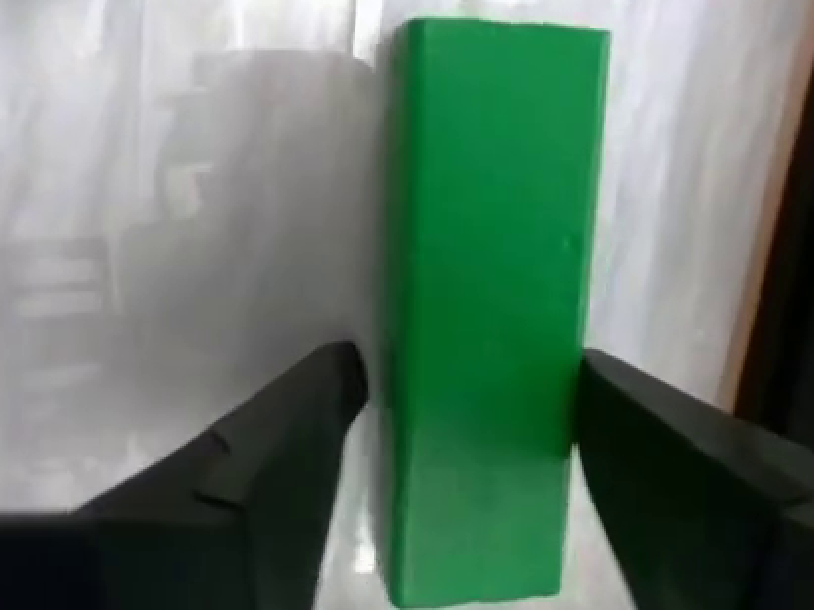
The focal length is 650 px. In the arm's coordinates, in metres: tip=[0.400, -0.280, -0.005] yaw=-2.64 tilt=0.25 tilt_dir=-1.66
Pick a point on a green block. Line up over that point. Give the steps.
Green block: pixel (500, 88)
Going straight down, the gripper lands at: (443, 383)
Offset right in the image ≈ 0.001 m
Offset up in the image ≈ 0.045 m
Image right, in the arm's axes = (cos(yaw), sin(yaw)) = (cos(-2.64), sin(-2.64)) = (-0.877, -0.481)
Image up, in the arm's axes = (-sin(yaw), cos(yaw)) = (0.481, -0.877)
Move = offset right × image right + offset up × image up = 0.001 × (-0.877, -0.481) + 0.045 × (0.481, -0.877) = (0.021, -0.040) m
Target = tip + move = (0.400, -0.280) + (0.021, -0.040) = (0.421, -0.320) m
Length of the move = √(0.021² + (-0.040)²) = 0.045 m
Already lined up (within 0.02 m)? 0.045 ≥ 0.02, so no
